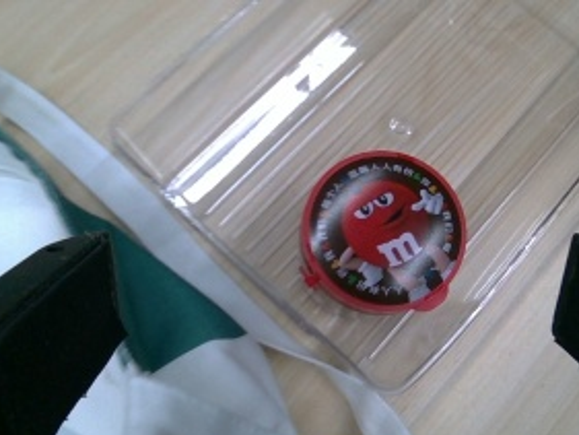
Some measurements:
Please compare the round red candy tin and the white tote bag and say which is nearer to the camera. Answer: That would be the white tote bag.
Measure the width of the round red candy tin from the image. Answer: That'd be about 6.5 cm.
